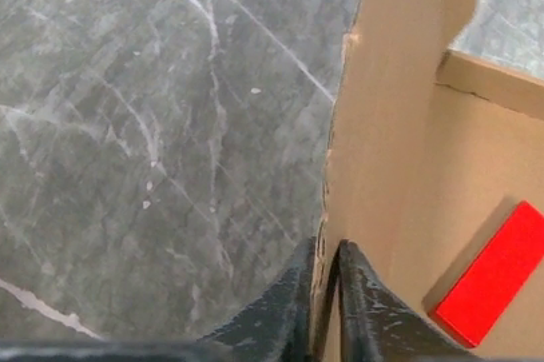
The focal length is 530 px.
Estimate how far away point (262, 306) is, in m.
0.10
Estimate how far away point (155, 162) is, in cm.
29.2
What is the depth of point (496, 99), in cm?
32.5
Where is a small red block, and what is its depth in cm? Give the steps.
Location: (485, 290)
Opposite edges: (476, 257), (518, 291)
Span in pixels = √((518 - 476)² + (291 - 257)²) = 54 px
Real span ≈ 2.8 cm
Depth = focal length · real span / span in pixels = 530 · 2.8 / 54 = 27.5 cm
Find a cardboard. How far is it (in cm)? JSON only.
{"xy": [447, 138], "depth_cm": 31.4}
